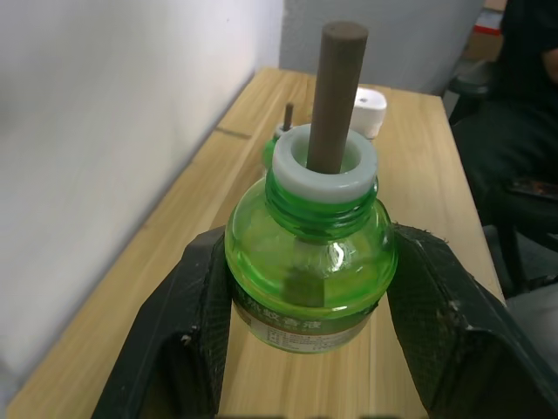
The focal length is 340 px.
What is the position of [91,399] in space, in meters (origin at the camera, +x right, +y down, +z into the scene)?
(-0.098, 0.100, 0.180)

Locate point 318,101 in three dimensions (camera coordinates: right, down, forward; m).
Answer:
(0.007, -0.019, 0.062)

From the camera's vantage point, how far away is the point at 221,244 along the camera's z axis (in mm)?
81

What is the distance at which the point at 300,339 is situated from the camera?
84mm

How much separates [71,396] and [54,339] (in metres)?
0.052

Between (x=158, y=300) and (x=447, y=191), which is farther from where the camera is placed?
(x=447, y=191)

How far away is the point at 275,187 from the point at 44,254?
188mm

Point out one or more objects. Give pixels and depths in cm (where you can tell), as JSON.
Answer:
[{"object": "green see-through bottle", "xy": [309, 263]}, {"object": "loose white cap", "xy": [368, 111], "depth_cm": 40.7}, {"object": "bare brown wick rod", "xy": [337, 92], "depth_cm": 6.0}]

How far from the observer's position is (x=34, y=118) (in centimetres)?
17.1

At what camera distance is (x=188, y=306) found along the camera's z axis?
6.2cm

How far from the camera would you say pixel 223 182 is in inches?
13.04

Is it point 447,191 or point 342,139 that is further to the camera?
point 447,191

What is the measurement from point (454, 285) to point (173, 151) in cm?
30.4

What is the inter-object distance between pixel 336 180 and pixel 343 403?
0.166 meters

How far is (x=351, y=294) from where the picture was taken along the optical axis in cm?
7.2

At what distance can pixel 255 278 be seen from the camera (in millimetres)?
73

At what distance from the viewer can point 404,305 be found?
0.078 meters

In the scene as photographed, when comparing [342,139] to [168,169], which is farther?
[168,169]
